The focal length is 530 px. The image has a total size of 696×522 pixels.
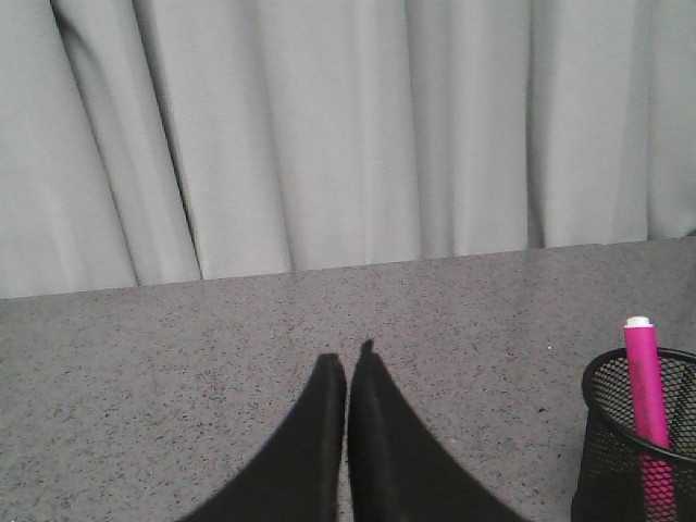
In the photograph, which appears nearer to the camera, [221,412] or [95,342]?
[221,412]

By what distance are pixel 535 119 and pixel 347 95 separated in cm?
22.6

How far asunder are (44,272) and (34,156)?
0.137 meters

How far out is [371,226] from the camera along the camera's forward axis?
24.78 inches

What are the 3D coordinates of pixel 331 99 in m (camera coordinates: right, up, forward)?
(-0.020, 0.155, 0.596)

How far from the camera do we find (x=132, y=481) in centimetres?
36.7

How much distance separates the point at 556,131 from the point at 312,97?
0.926ft

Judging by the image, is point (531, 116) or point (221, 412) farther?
point (531, 116)

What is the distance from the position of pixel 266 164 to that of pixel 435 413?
32.5 centimetres

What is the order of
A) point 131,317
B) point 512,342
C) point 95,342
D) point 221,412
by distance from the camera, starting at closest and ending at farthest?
point 221,412
point 512,342
point 95,342
point 131,317

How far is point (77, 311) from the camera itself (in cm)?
57.9

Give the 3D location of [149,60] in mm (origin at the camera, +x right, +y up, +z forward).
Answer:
(-202, 181, 548)

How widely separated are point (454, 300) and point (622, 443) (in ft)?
1.004

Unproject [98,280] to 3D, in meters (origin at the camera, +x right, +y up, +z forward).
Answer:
(-0.287, -0.047, 0.620)

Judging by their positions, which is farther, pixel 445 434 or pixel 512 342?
pixel 512 342

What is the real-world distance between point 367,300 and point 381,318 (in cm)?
3.8

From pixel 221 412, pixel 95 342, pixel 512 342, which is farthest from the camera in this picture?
pixel 95 342

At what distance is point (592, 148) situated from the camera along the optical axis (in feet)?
2.039

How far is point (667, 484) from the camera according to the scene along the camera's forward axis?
248 millimetres

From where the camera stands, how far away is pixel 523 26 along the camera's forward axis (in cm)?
57.5

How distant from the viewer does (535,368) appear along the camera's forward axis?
17.78 inches

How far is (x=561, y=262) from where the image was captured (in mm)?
627

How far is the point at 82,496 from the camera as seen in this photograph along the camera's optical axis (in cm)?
35.7
